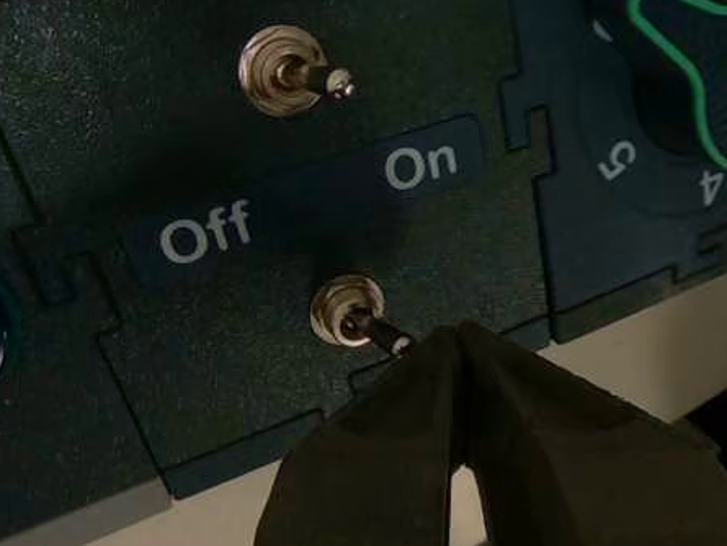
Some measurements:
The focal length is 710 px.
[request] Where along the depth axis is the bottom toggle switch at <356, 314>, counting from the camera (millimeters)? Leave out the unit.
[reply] 153
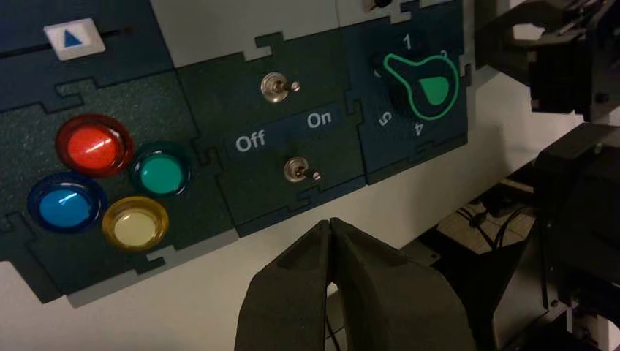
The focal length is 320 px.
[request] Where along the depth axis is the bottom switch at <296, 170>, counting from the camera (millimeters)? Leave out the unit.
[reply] 206
